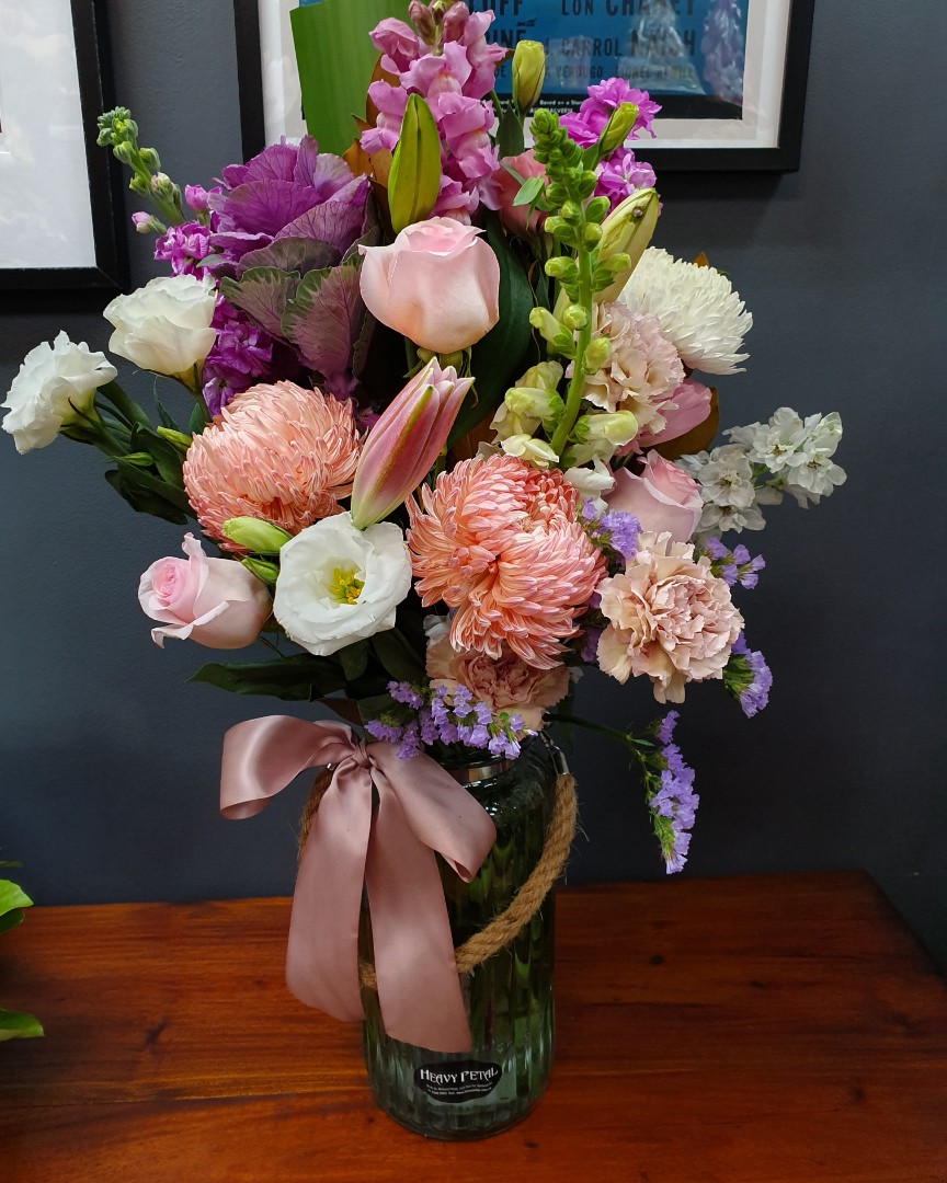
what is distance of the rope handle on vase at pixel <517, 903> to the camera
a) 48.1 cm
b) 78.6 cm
b) 78.6 cm
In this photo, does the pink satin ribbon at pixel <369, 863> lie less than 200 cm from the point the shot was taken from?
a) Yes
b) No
a) Yes
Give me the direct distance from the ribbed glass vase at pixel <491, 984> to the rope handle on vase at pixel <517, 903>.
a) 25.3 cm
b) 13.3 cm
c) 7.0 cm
c) 7.0 cm
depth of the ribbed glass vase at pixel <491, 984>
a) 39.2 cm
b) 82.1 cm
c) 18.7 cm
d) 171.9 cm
b) 82.1 cm
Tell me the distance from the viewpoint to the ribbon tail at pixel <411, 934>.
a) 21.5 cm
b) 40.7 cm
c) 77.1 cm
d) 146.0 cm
c) 77.1 cm
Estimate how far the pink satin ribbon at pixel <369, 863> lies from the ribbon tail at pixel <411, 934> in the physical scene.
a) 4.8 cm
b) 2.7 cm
a) 4.8 cm
